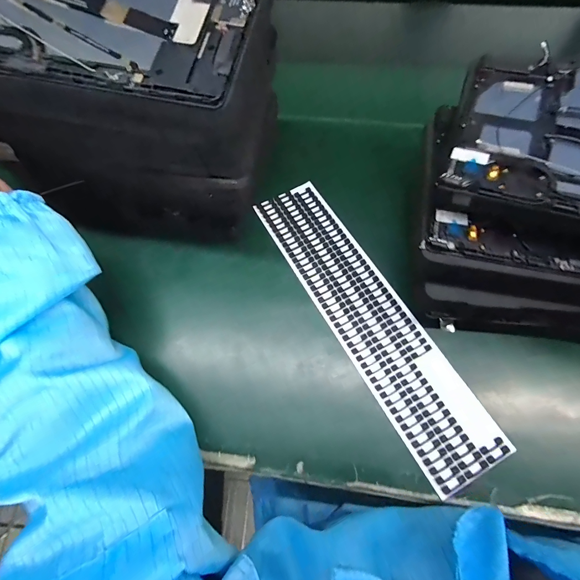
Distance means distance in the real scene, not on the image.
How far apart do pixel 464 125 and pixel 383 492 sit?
0.913 ft

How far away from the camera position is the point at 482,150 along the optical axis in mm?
220

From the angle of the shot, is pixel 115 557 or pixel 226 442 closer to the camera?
pixel 115 557

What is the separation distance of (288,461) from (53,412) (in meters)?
0.165

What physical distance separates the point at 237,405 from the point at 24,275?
0.179 m

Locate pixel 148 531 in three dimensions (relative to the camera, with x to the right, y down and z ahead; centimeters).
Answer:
(-6.6, 11.4, 15.0)

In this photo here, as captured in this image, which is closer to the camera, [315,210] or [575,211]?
[575,211]

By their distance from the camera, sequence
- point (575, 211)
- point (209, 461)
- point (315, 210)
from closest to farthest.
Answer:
point (575, 211), point (209, 461), point (315, 210)

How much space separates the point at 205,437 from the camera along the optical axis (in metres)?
0.261

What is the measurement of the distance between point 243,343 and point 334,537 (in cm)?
15.7

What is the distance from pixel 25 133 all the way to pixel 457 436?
1.318 ft

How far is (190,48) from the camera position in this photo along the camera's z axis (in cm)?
18.5

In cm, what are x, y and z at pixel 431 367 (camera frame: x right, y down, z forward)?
(12.0, 6.5, 27.1)

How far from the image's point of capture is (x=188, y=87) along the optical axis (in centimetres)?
17.8

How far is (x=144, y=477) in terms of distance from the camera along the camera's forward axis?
17.1cm

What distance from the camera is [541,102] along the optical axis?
23.5cm

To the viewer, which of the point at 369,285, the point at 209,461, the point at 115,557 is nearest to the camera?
the point at 115,557

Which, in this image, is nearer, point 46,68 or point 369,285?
point 46,68

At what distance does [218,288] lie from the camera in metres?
0.317

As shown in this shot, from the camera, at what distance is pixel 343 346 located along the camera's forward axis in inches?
11.14

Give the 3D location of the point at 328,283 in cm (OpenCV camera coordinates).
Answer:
(3.7, -0.7, 30.6)

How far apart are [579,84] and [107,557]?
1.351 feet

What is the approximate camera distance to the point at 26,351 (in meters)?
0.199
